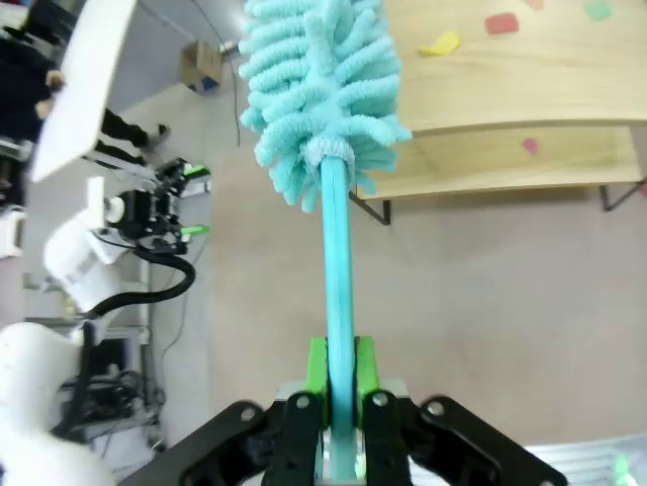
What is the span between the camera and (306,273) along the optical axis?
0.697m

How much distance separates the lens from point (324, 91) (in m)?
0.136

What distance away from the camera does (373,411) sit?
0.097 meters

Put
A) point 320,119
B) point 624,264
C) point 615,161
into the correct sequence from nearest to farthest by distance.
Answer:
point 320,119 < point 615,161 < point 624,264

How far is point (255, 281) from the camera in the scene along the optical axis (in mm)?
756

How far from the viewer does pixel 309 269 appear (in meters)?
0.695

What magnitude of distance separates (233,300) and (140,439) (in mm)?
1789

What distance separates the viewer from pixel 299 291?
70.2 cm

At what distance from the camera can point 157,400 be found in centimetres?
208.9

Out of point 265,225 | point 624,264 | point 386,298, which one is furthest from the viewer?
point 265,225

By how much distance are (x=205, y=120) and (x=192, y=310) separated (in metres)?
1.074

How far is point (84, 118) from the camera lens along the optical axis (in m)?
1.049

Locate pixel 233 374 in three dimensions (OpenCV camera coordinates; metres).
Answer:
(-0.174, 0.263, 0.764)

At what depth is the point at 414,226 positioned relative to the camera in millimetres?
604

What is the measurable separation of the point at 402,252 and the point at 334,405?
20.28 inches

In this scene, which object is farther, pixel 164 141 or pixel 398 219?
pixel 164 141

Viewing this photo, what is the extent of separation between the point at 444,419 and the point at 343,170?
3.59 inches

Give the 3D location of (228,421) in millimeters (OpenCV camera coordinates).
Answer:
(-24, 48, 96)

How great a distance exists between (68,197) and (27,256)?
605 mm

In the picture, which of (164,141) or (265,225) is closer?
(265,225)

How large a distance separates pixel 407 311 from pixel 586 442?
0.388 metres

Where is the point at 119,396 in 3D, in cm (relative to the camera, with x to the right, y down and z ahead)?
(-117.6, 87.2, 192.4)
